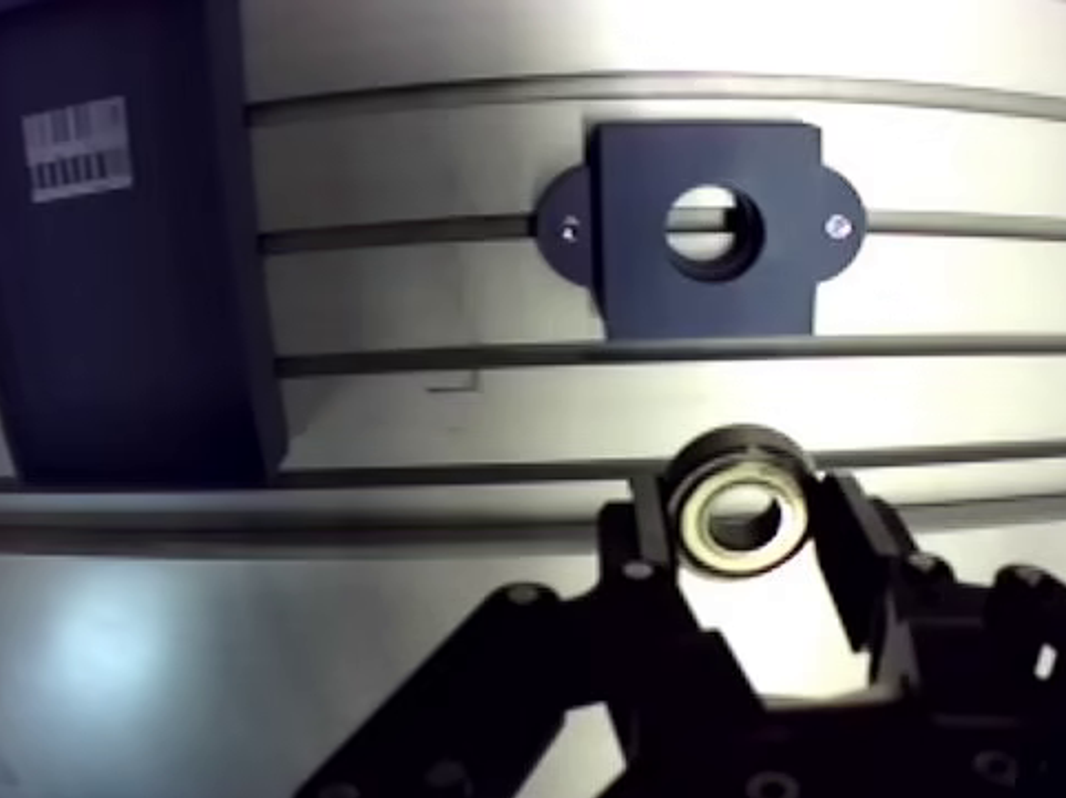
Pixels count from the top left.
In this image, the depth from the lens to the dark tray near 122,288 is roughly 297 mm.
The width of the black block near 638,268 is 74 mm.
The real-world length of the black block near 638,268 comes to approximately 120 mm.
